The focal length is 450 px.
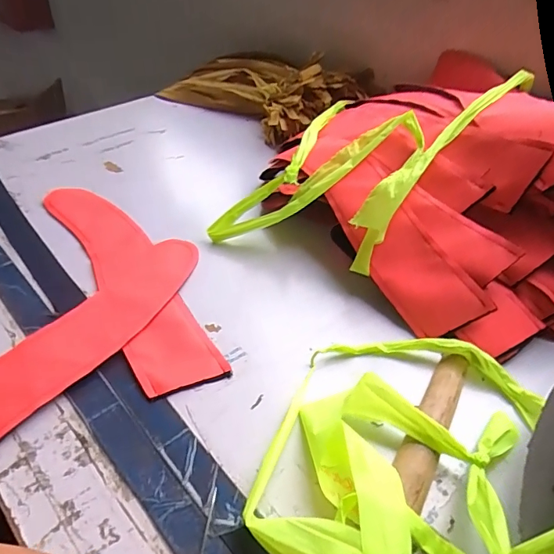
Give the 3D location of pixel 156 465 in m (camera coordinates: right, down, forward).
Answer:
(-0.115, 0.181, 0.428)

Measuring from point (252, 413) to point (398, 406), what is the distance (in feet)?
0.499

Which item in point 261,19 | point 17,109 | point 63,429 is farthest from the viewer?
point 17,109

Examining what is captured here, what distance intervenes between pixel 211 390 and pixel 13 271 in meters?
0.333

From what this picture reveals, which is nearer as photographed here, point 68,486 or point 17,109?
point 68,486

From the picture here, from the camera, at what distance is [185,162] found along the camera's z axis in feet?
3.067

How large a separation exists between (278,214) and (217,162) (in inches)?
15.85

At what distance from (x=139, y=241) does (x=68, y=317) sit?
0.163 meters

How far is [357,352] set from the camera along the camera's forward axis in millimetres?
531

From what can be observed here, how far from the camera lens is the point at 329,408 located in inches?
18.11

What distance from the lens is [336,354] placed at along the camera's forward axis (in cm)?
53.3

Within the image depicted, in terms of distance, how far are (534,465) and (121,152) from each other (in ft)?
2.780

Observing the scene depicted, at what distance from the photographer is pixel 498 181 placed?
56.6cm

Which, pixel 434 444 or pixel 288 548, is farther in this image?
pixel 434 444

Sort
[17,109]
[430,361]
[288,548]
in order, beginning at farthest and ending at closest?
[17,109] → [430,361] → [288,548]

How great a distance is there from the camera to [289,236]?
2.196ft

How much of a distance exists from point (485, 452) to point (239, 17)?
2.924 feet

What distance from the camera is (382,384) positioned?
0.458 meters

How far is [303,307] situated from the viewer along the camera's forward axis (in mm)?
701

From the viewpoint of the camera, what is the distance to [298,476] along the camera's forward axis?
1.407 ft

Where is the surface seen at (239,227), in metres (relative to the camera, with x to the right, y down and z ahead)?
(-0.056, -0.073, 0.656)

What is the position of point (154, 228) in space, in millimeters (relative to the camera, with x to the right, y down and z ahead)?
(-298, -119, 1085)

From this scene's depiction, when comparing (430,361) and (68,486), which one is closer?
(68,486)
